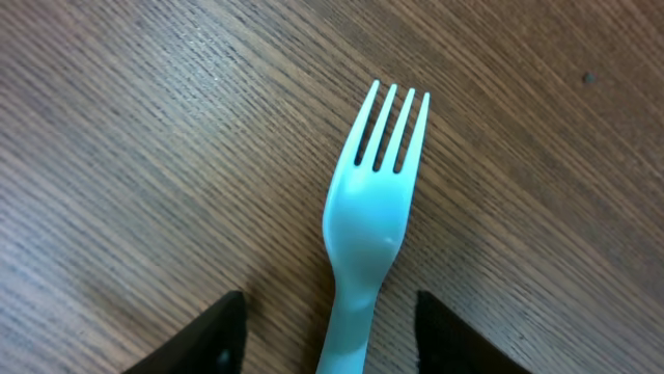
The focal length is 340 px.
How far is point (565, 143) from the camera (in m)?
0.111
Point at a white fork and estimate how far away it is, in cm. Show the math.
Location: (369, 195)
Edge pixels: (323, 221), (403, 238)
Span in the image = sqrt((403 - 323)^2 + (238 - 221)^2) = 82 px
Actual span ≈ 2.6 cm
Depth = focal length * actual span / span in the image = 340 * 2.6 / 82 = 10.8 cm
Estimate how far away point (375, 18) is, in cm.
10.1
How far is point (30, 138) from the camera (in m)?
0.092
